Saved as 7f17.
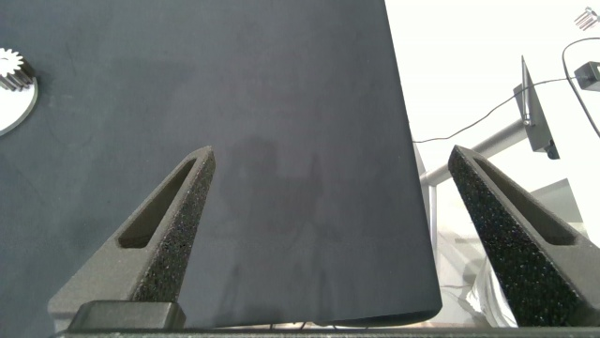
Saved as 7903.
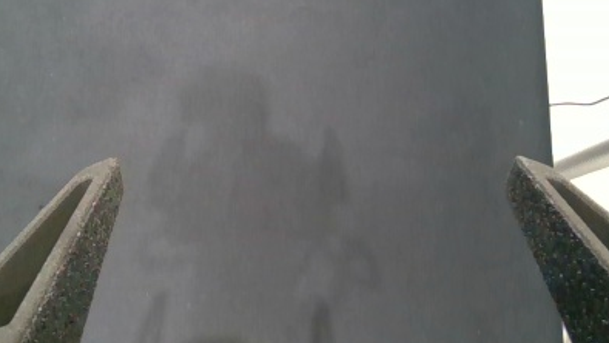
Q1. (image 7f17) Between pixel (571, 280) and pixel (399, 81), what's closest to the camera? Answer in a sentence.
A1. Between pixel (571, 280) and pixel (399, 81), the one more in the foreground is pixel (571, 280).

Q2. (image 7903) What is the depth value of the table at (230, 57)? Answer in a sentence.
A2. From where the picture was taken, the table at (230, 57) is about 0.365 meters away.

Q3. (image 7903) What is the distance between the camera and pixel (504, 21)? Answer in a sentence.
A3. The distance from the camera to pixel (504, 21) is 0.432 meters.

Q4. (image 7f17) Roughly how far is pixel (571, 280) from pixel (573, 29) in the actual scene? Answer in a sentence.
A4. Between pixel (571, 280) and pixel (573, 29), the distance is 0.914 meters.

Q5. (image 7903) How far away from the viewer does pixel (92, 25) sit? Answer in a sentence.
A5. The distance between the lens and pixel (92, 25) is 0.346 meters.

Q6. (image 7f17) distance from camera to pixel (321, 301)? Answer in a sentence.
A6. Measured from the camera, pixel (321, 301) is 0.365 meters away.

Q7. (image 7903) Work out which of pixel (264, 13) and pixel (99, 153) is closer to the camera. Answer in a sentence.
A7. Weighing pixel (264, 13) against pixel (99, 153) for camera distance, the nearer is pixel (99, 153).

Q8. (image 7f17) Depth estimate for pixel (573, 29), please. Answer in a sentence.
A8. The z-distance from the camera to pixel (573, 29) is 0.700 meters.

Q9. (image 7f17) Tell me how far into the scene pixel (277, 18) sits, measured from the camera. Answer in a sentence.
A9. The depth of pixel (277, 18) is 0.507 meters.

